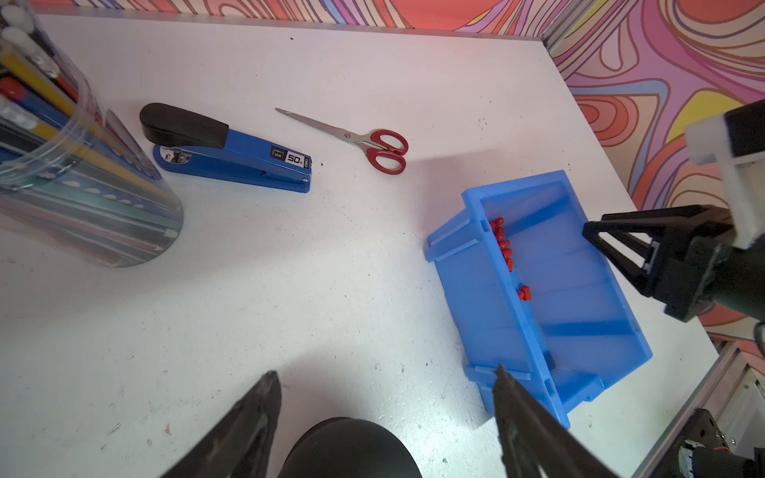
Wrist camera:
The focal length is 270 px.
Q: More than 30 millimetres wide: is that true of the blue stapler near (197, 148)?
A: Yes
